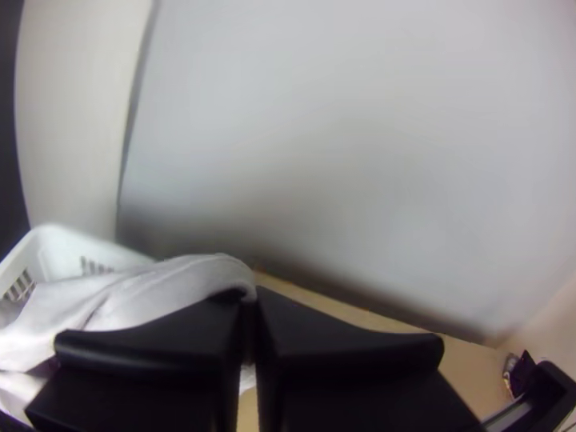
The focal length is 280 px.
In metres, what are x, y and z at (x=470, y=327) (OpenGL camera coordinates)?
(0.786, -0.451, -0.907)

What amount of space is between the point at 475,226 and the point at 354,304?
45.9cm

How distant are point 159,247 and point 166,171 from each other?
28.1 cm

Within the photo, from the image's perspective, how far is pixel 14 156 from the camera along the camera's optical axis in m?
0.646

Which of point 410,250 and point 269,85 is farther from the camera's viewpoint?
point 410,250

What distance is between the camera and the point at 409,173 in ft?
2.022

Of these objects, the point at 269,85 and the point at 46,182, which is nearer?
the point at 269,85

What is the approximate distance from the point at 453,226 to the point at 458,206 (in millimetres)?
62

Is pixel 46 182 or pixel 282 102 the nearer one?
pixel 282 102

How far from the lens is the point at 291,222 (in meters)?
0.719

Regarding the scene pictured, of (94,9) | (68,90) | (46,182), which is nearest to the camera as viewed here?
(94,9)

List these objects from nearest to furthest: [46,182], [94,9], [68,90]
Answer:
1. [94,9]
2. [68,90]
3. [46,182]

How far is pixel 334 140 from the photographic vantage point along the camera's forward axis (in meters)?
0.598

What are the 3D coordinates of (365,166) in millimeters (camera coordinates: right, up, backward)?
(182, 115, -621)

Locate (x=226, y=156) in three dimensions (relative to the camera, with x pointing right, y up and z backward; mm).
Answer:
(-146, 144, -640)

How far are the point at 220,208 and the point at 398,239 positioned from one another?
0.489 metres

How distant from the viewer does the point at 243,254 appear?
0.794m

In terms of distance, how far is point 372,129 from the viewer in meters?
0.574

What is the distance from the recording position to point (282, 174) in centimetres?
65.3

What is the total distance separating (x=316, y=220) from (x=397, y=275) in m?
0.318

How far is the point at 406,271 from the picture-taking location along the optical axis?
771mm

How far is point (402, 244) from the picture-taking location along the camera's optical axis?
2.370 feet

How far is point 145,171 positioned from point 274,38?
1.586 feet
